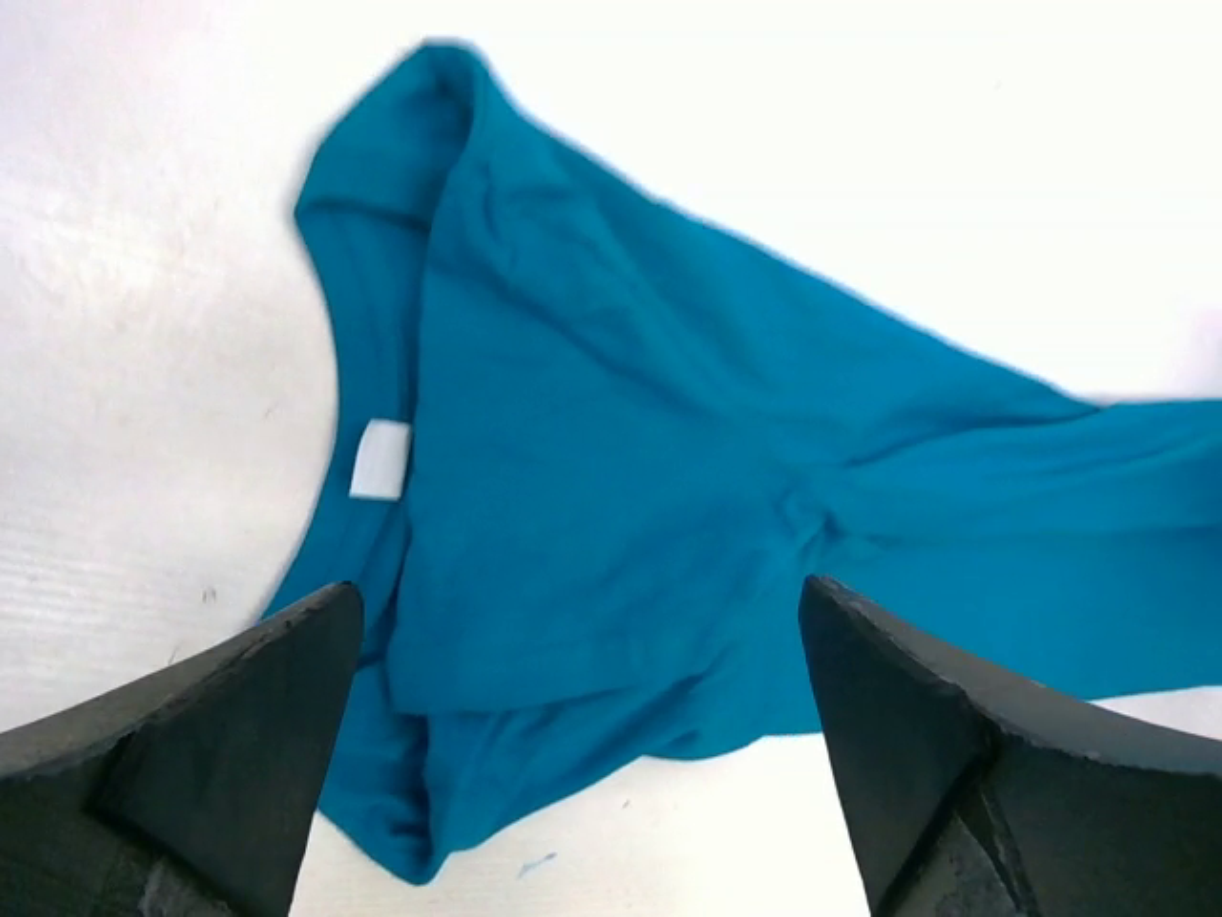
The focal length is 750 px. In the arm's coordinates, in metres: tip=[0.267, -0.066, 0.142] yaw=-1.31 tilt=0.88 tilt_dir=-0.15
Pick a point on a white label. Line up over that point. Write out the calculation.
White label: at (384, 449)
Going straight down, the gripper lands at: (436, 516)
Gap right in the image ≈ -0.018 m
Gap up in the image ≈ 0.023 m
Image right, in the arm's axes = (cos(yaw), sin(yaw)) = (cos(-1.31), sin(-1.31)) = (0.258, -0.966)
Image up, in the arm's axes = (-sin(yaw), cos(yaw)) = (0.966, 0.258)
Move = gap right × image right + gap up × image up = -0.018 × (0.258, -0.966) + 0.023 × (0.966, 0.258) = (0.018, 0.023) m
Target = tip + move = (0.267, -0.066) + (0.018, 0.023) = (0.285, -0.043) m
Distance to move = √(0.018² + 0.023²) = 0.029 m
Lined up to begin with (within 0.02 m)? 0.029 ≥ 0.02, so no
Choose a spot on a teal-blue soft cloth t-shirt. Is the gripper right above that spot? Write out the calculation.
Teal-blue soft cloth t-shirt: at (669, 428)
Going straight down, the gripper lands at: (436, 516)
Gap right in the image ≈ 0.095 m
Gap up in the image ≈ 0.031 m
Image right, in the arm's axes = (cos(yaw), sin(yaw)) = (cos(-1.31), sin(-1.31)) = (0.258, -0.966)
Image up, in the arm's axes = (-sin(yaw), cos(yaw)) = (0.966, 0.258)
Move = gap right × image right + gap up × image up = 0.095 × (0.258, -0.966) + 0.031 × (0.966, 0.258) = (0.054, -0.084) m
Target = tip + move = (0.267, -0.066) + (0.054, -0.084) = (0.321, -0.150) m
Distance to move = √(0.054² + (-0.084)²) = 0.100 m
Lined up (within 0.02 m)? 0.100 ≥ 0.02, so no
